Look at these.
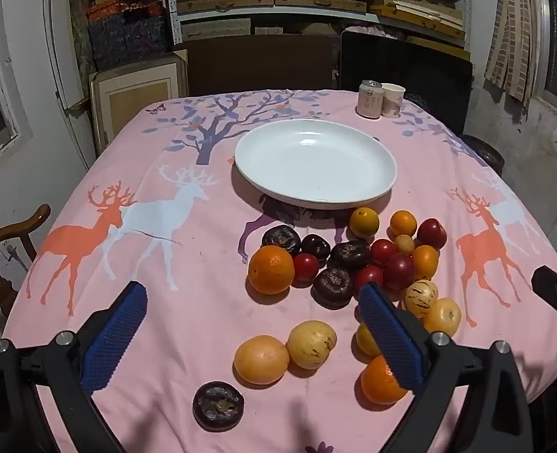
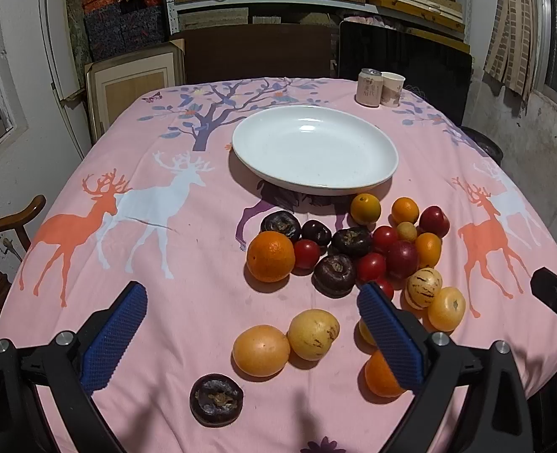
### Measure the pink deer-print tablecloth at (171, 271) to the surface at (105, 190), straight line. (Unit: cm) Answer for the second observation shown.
19.4 cm.

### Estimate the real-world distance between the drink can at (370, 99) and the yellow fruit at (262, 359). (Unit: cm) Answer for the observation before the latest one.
61.3 cm.

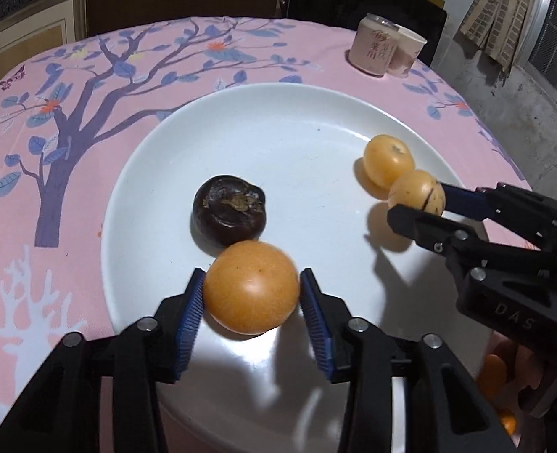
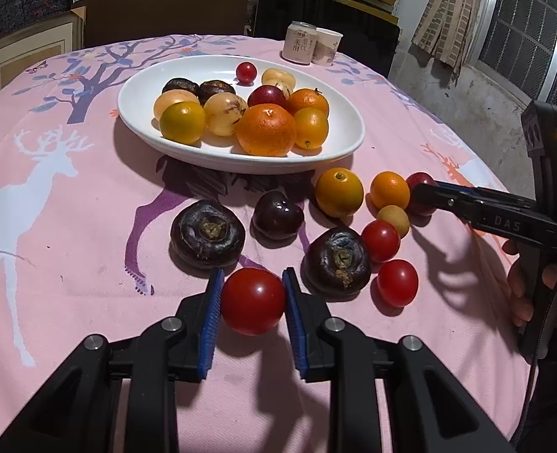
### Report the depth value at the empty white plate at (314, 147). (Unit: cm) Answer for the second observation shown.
41.3 cm.

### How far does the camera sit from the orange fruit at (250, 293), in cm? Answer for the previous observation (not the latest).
9.9 cm.

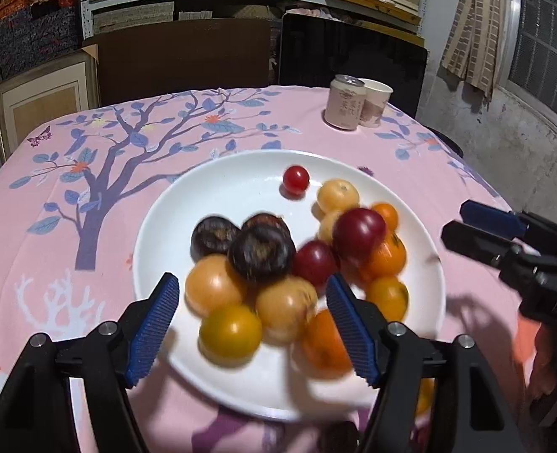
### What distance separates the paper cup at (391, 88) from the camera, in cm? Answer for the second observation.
55.4 cm.

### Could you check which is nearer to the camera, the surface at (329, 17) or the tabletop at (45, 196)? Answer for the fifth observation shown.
The tabletop at (45, 196).

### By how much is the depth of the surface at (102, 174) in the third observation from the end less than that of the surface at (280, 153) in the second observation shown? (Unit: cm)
24.2 cm.

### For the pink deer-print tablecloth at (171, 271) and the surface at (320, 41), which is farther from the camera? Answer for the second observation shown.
The surface at (320, 41).

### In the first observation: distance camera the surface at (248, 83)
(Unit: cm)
130.0 cm.

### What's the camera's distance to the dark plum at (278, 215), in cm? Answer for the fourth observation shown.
16.1 cm.

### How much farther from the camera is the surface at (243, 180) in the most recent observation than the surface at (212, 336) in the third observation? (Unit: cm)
15.3 cm.

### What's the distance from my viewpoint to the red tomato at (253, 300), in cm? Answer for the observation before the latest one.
10.2 cm.

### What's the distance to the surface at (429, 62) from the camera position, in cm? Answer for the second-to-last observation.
121.0 cm.

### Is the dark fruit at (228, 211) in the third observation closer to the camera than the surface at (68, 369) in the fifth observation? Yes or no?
No.

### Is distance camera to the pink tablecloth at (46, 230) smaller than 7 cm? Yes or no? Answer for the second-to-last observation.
No.

